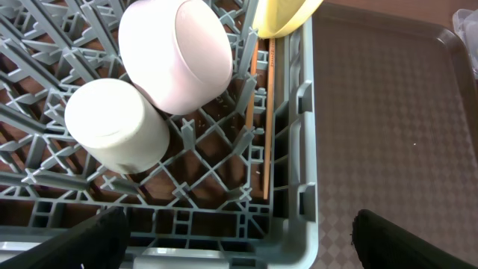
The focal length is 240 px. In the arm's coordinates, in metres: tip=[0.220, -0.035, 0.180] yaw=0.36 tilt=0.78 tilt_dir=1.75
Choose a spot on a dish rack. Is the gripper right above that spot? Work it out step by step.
Dish rack: pixel (202, 216)
Spot straight below the gripper: (210, 215)
Offset right in the picture ≈ -0.009 m
Offset up in the picture ≈ -0.001 m
Picture right, in the arm's axes = (cos(yaw), sin(yaw)) = (cos(0.36), sin(0.36)) = (0.936, 0.352)
Picture up, in the arm's axes = (-sin(yaw), cos(yaw)) = (-0.352, 0.936)
Move = offset right × picture right + offset up × picture up = -0.009 × (0.936, 0.352) + (-0.001) × (-0.352, 0.936) = (-0.008, -0.004) m
Goal = tip + move = (0.220, -0.035) + (-0.008, -0.004) = (0.212, -0.039) m
Distance to move = √((-0.008)² + (-0.004)²) = 0.009 m
Lined up (within 0.02 m)? 0.009 < 0.02, so yes
